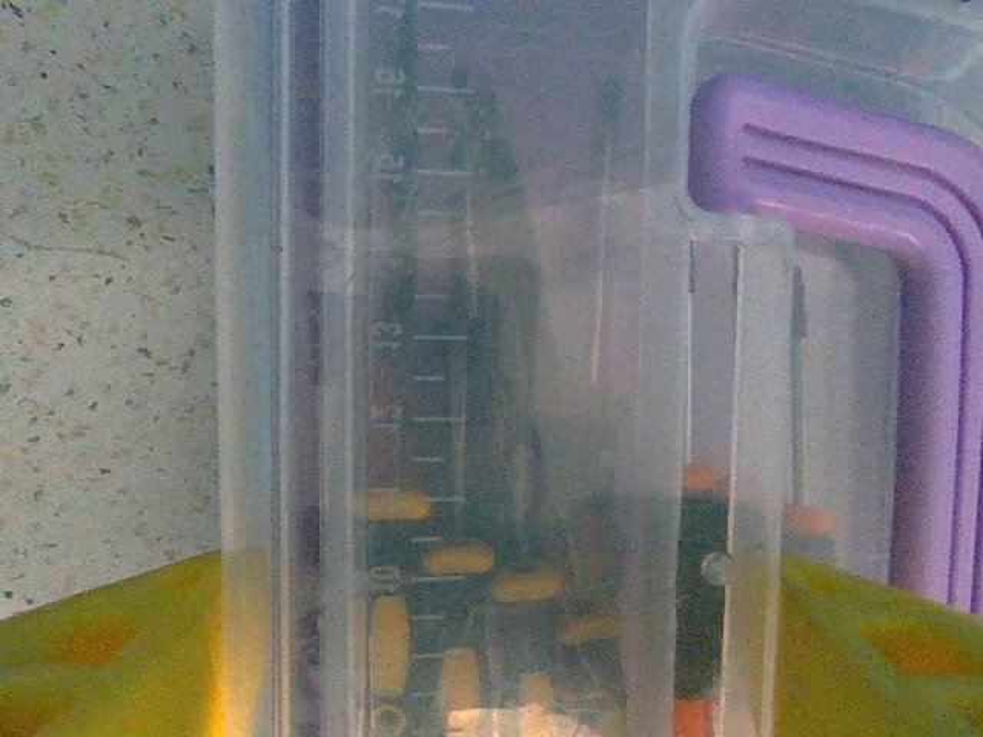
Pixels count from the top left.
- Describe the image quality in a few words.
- Grainy, soft and slightly hazy
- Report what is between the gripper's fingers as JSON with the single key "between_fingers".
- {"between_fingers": "clear plastic case"}
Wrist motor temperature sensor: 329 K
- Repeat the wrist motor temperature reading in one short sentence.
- The wrist motor temperature reads 329 K.
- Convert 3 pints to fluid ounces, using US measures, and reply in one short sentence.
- Three US pints equal 48 US fluid ounces.
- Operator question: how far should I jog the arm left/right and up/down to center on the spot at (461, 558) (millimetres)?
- left 6 millimeters, up 5 millimeters
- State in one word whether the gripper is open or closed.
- Open
